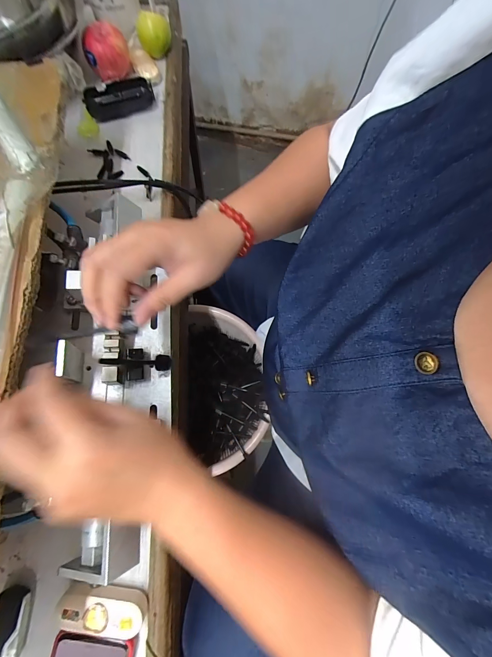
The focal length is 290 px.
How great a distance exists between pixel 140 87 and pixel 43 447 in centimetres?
57.8

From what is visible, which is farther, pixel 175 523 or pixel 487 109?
pixel 175 523

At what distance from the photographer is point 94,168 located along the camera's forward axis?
0.46 meters

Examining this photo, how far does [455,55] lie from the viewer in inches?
6.21

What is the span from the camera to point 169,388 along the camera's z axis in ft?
1.13

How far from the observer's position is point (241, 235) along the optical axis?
27.1cm

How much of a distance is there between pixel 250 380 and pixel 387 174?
1.362ft

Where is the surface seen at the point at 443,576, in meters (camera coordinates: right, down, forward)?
(0.121, 0.152, 0.175)

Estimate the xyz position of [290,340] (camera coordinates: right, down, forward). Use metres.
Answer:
(0.041, 0.011, 0.258)

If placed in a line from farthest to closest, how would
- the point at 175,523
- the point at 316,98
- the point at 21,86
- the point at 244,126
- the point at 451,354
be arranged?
the point at 244,126 > the point at 316,98 > the point at 21,86 > the point at 175,523 > the point at 451,354

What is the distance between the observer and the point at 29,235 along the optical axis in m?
0.27

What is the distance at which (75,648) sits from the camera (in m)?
0.28

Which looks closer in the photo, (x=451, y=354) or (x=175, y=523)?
(x=451, y=354)

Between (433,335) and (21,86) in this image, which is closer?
(433,335)

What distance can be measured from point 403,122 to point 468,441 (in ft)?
0.67

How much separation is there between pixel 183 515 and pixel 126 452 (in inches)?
2.70

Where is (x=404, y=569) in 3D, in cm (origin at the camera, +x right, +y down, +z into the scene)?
(10.7, 16.2, 19.2)

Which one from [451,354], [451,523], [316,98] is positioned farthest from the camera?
[316,98]

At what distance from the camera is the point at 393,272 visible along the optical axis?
7.76 inches

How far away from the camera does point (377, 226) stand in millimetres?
210

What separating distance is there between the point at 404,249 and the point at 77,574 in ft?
1.19

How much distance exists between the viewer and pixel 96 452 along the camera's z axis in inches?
6.95

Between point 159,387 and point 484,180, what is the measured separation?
33.6cm
